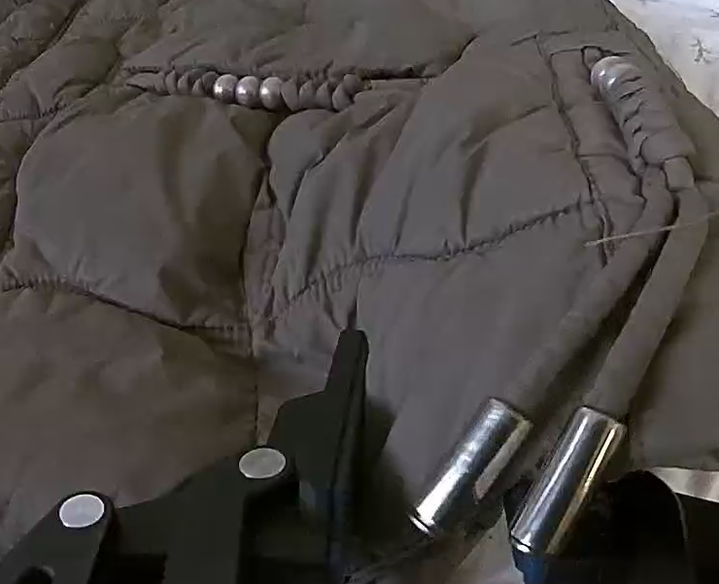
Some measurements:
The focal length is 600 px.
From the camera, how far is point (224, 79)?
Answer: About 200 millimeters from the camera.
Estimate the distance that separates point (263, 25) and point (192, 330).
Answer: I get 147 millimeters.
please estimate depth for point (701, 29)
Answer: The depth is 248 millimeters.
Distance between point (429, 2) and point (325, 193) please
Answer: Close to 121 millimeters.
Depth estimate for point (263, 25), please.
Answer: 230 millimeters or so.
Say the depth of point (261, 124).
Answer: That's 186 millimeters.
